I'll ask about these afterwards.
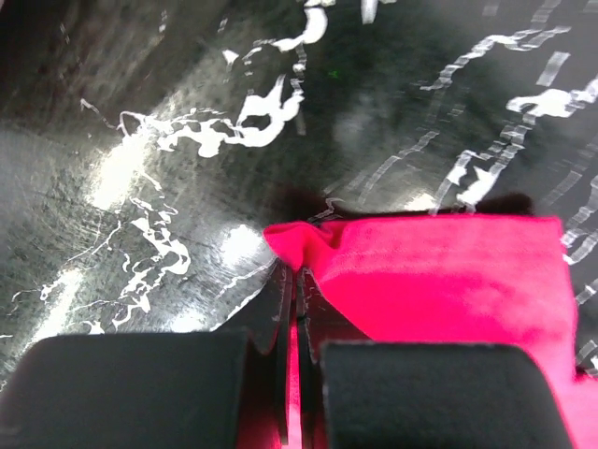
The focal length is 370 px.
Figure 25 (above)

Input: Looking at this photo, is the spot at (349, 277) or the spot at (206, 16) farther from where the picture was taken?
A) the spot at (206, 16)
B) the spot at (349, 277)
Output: B)
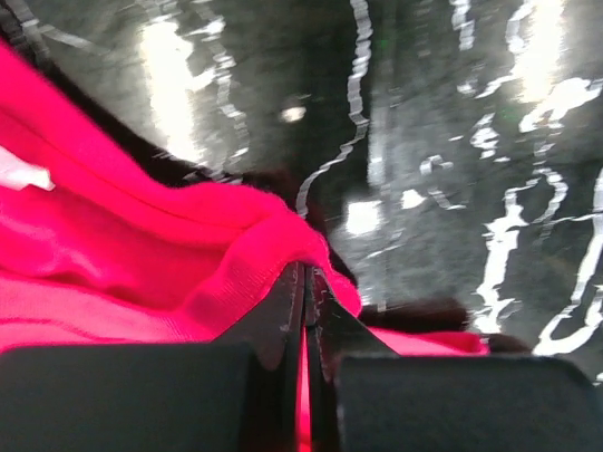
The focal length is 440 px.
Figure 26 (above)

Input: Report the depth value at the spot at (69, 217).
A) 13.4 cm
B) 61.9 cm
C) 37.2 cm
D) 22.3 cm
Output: A)
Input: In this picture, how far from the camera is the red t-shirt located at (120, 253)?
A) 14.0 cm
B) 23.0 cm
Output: A)
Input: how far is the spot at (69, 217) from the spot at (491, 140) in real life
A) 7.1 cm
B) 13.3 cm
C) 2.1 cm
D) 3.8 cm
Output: B)
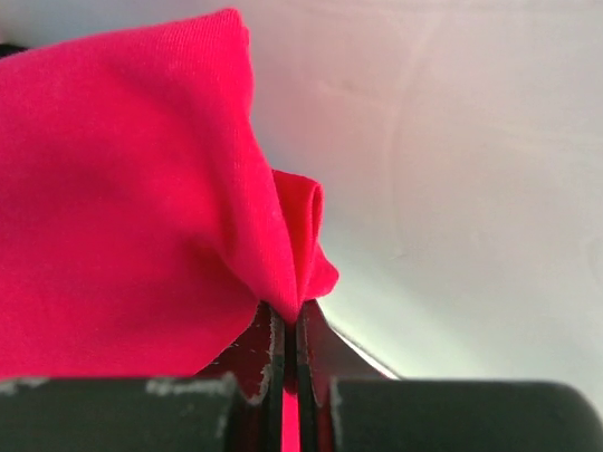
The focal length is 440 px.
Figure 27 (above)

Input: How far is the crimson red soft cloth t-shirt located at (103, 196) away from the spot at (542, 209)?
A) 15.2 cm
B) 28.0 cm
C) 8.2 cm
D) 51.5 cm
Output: A)
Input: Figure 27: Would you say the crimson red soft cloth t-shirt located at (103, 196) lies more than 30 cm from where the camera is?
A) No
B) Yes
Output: A)
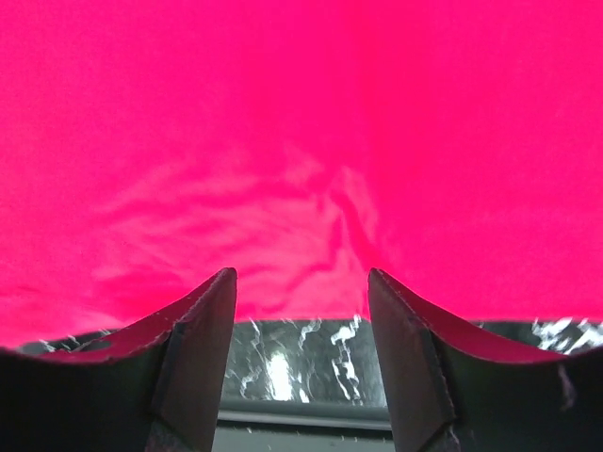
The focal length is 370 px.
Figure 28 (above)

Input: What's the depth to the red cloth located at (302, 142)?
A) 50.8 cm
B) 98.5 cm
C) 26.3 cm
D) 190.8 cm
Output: C)
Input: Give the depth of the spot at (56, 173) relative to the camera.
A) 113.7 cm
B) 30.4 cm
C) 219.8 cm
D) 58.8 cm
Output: B)
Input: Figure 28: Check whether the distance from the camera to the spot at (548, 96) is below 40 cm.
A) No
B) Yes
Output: B)
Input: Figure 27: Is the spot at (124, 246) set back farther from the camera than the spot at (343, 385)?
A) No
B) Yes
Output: B)
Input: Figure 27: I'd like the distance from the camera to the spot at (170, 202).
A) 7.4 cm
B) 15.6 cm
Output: B)
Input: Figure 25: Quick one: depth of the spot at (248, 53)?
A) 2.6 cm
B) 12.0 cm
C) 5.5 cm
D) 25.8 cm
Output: B)
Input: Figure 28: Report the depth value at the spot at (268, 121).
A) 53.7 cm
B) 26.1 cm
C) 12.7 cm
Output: B)
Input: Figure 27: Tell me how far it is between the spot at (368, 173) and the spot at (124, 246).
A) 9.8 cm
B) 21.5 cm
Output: A)
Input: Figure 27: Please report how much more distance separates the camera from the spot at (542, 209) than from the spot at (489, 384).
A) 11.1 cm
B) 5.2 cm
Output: A)
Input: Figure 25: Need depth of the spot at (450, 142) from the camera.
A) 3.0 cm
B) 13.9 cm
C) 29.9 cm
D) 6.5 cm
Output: B)
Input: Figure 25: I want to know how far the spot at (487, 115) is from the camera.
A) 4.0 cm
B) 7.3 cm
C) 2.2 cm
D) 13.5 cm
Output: D)
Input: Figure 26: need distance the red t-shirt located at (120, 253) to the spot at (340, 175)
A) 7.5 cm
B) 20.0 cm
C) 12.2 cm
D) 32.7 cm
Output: A)
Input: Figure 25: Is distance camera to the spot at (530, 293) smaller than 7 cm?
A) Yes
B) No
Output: B)
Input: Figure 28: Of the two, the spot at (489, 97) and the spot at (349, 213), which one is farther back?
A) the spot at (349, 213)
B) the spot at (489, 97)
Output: A)
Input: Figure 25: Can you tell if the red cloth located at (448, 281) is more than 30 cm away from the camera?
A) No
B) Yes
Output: A)
